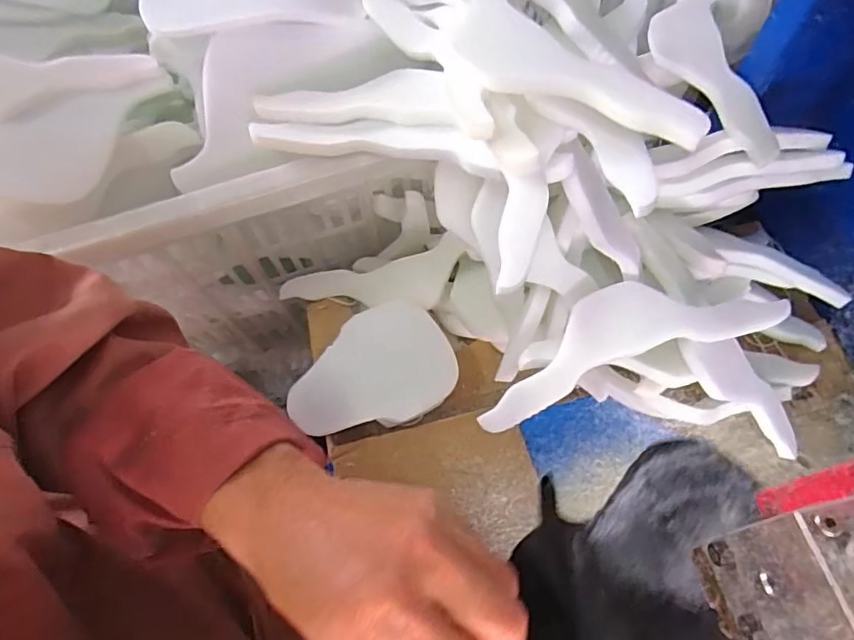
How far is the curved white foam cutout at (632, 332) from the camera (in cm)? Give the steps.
Opposite edges: (479, 420), (786, 301)
Real span: about 25.1 cm
Apparent span = sqrt((786 - 479)^2 + (420 - 301)^2) = 329 px
Focal length: about 560 px
Depth = focal length * real span / apparent span = 560 * 25.1 / 329 = 42.7 cm
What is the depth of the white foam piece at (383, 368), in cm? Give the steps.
Opposite edges: (290, 388), (454, 388)
Real span: about 14.2 cm
Apparent span = 454 - 290 = 164 px
Depth = focal length * real span / apparent span = 560 * 14.2 / 164 = 48.5 cm
